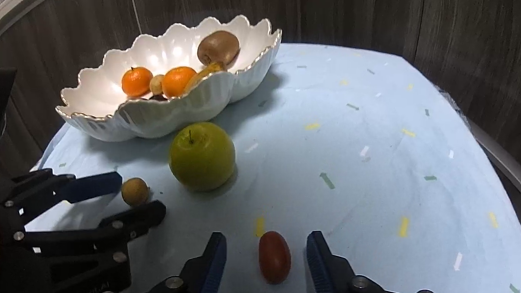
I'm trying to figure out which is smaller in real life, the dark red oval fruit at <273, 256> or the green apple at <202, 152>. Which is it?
the dark red oval fruit
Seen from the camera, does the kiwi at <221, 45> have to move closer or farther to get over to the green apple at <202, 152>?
closer
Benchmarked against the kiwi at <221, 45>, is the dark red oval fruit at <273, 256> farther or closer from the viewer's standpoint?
closer
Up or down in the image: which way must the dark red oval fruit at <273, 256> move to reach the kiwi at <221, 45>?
up
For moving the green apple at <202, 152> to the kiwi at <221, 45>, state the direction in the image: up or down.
up
